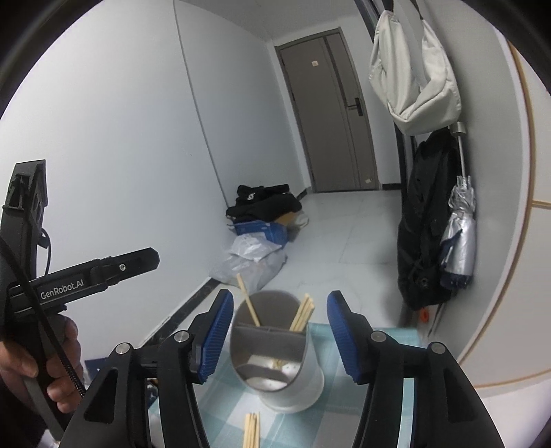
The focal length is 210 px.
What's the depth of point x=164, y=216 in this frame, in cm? about 104.8 cm
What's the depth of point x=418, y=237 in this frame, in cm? about 40.3 cm
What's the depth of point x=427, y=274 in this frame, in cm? about 39.8 cm
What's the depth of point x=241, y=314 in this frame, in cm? about 28.1 cm
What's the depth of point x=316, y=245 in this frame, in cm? about 153.6 cm
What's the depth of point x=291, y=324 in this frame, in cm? about 26.6 cm
